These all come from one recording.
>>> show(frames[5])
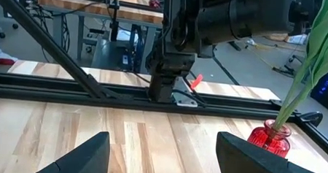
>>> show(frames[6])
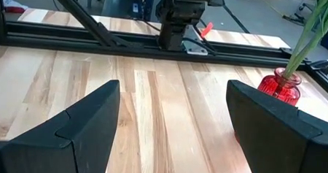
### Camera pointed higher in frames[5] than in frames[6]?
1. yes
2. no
1. yes

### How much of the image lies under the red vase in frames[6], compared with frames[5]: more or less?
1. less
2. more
2. more

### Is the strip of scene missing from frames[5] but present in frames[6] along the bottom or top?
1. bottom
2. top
1. bottom

